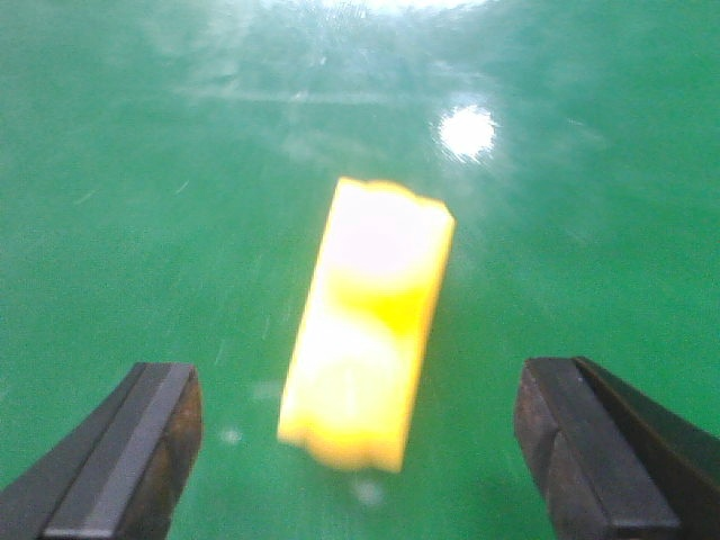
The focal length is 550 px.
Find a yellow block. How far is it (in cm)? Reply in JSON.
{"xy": [349, 396], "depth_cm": 15.6}
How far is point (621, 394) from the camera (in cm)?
9.6
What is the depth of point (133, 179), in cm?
20.2
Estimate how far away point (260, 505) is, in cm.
18.6
